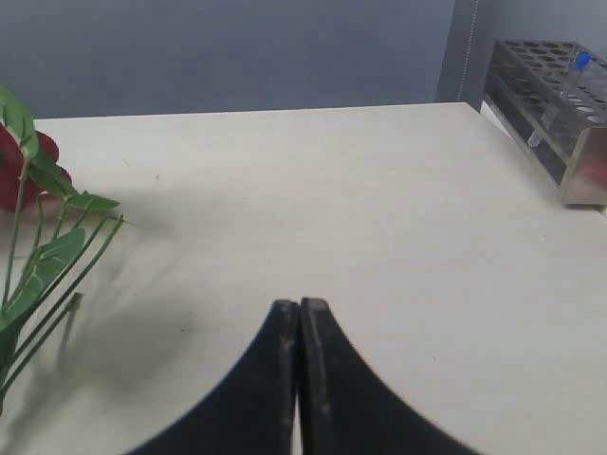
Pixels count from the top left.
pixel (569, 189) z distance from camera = 45.6 centimeters.
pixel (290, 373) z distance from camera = 8.3 centimeters.
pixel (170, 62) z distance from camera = 84.9 centimeters.
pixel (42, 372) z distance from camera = 31.3 centimeters.
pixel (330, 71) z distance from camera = 91.6 centimeters.
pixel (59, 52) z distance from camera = 80.7 centimeters.
